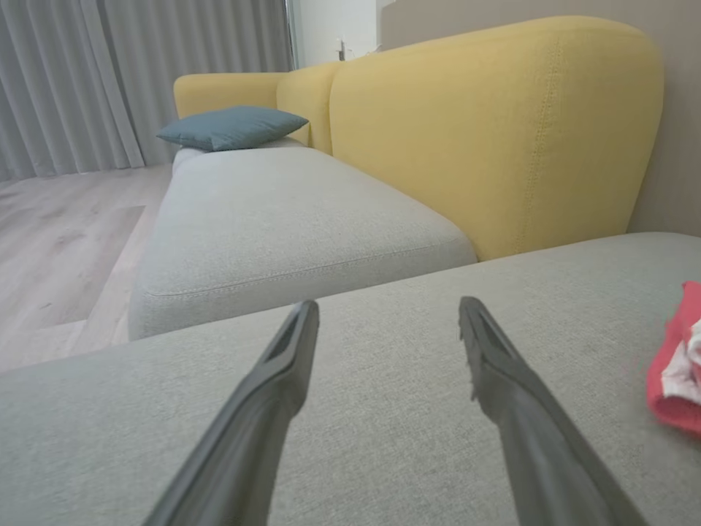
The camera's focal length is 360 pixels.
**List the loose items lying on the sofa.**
A pillow and a piece of cloth

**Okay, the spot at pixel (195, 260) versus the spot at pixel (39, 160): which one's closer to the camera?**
the spot at pixel (195, 260)

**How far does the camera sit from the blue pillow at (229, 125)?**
around 60.4in

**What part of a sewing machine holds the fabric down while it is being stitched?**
The presser foot

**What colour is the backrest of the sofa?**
Yellow

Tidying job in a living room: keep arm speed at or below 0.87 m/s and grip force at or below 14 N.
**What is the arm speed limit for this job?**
0.87 m/s

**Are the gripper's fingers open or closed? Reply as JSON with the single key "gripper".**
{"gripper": "open"}

